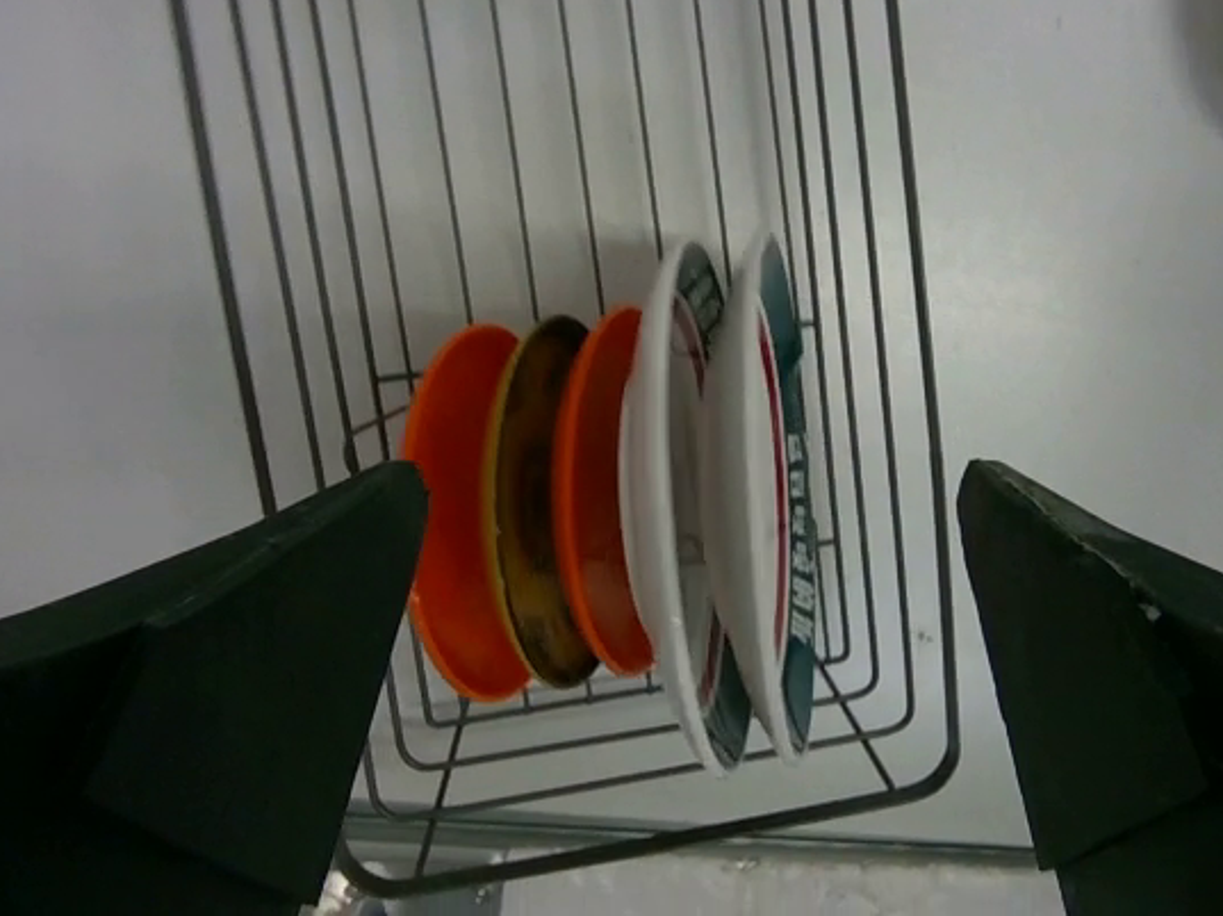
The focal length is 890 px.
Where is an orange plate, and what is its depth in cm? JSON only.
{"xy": [454, 602], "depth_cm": 30.2}
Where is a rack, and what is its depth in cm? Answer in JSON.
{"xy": [490, 67], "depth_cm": 41.0}
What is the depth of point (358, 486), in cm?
12.8
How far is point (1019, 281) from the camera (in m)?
0.452
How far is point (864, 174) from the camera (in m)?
0.434
